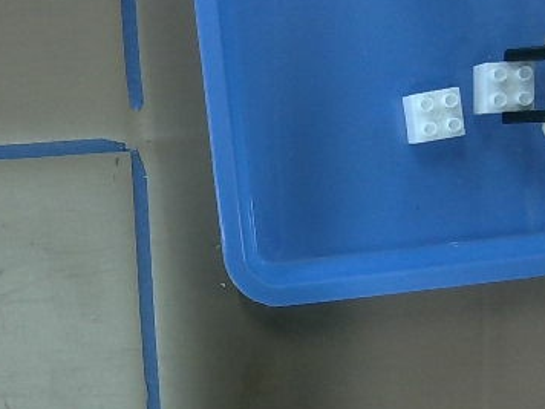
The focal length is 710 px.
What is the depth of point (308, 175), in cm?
49.2
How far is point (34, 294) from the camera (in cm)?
50.3
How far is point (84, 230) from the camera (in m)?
0.50
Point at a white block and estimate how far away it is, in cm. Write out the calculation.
Location: (432, 112)
Edges: (406, 119), (461, 111)
Span in the image = √((461 - 406)² + (119 - 111)²) = 56 px
Actual span ≈ 3.6 cm
Depth = focal length × actual span / span in the image = 710 × 3.6 / 56 = 45.6 cm
